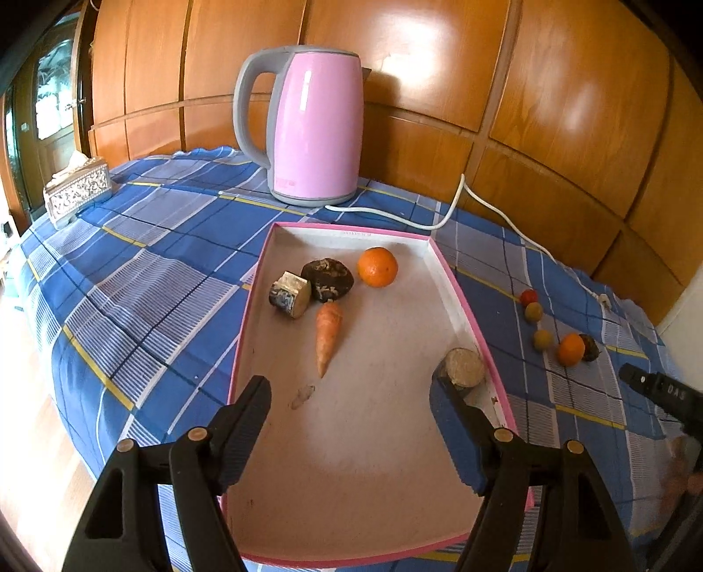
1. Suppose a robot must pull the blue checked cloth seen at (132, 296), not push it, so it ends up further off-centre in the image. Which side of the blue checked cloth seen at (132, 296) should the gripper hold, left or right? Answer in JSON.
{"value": "left"}
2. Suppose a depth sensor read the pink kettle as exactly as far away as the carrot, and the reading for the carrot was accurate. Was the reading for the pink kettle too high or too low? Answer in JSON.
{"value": "too low"}
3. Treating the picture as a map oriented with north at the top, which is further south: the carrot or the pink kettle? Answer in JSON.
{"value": "the carrot"}
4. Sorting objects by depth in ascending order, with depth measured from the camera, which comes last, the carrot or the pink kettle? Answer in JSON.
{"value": "the pink kettle"}
